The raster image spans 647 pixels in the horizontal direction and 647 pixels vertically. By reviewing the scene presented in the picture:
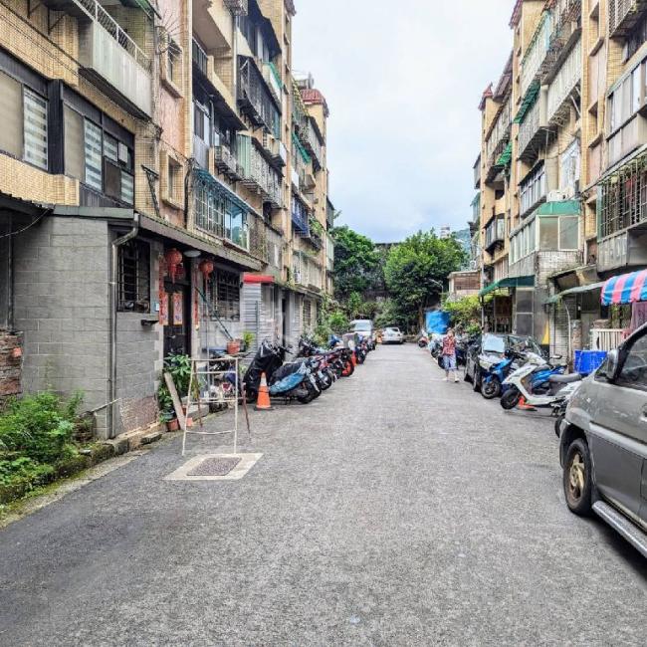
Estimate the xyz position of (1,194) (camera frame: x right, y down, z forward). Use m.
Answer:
(-3.67, -1.47, 6.87)

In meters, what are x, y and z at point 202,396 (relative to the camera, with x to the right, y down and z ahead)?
(-2.33, 1.41, 11.65)

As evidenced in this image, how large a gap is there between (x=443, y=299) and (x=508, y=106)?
20.0 metres

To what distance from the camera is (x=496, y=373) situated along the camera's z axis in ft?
46.4

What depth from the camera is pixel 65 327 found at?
323 inches

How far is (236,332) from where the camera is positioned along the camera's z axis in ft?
57.6

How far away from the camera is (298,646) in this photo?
3.01m

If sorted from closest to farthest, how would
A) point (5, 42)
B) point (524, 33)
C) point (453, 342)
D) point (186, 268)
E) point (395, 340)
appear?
point (5, 42) < point (186, 268) < point (453, 342) < point (524, 33) < point (395, 340)

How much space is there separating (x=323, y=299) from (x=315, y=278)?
1993mm

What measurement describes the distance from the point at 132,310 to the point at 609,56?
16.1 metres

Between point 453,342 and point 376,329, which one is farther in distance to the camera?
point 376,329

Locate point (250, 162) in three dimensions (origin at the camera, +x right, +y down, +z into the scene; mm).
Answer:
(-2651, -5825, 21875)

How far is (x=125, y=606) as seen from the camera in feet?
11.3

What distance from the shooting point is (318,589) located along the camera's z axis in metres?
3.65

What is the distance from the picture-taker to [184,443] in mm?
7906

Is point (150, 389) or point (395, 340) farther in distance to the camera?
point (395, 340)

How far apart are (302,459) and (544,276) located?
680 inches

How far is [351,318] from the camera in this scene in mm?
58406

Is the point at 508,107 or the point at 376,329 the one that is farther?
the point at 376,329

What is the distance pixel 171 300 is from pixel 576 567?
9.62 m

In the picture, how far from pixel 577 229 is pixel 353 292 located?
3916cm

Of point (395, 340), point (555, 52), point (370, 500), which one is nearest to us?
point (370, 500)

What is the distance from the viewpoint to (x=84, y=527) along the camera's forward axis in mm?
4977
